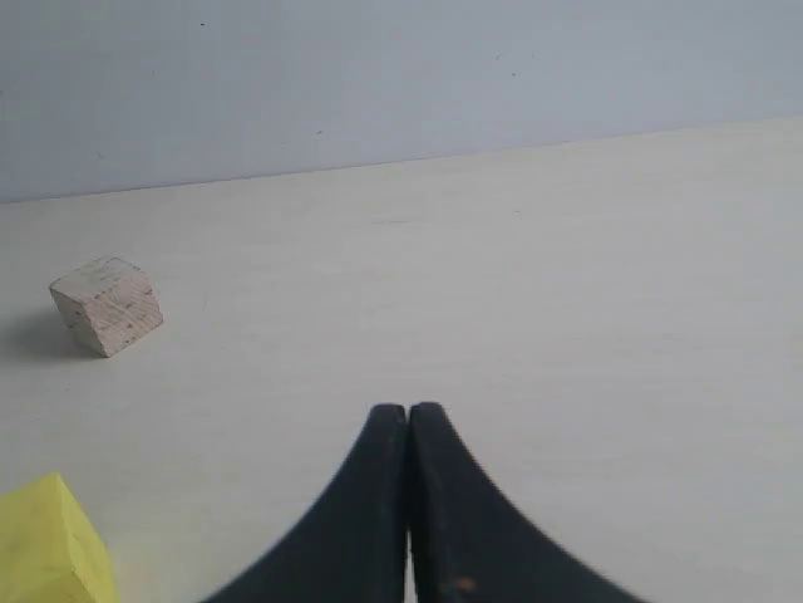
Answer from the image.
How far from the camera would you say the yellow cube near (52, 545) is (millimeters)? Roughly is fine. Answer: 245
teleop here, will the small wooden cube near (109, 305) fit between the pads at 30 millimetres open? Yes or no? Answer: No
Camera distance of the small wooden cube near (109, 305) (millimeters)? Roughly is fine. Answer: 438
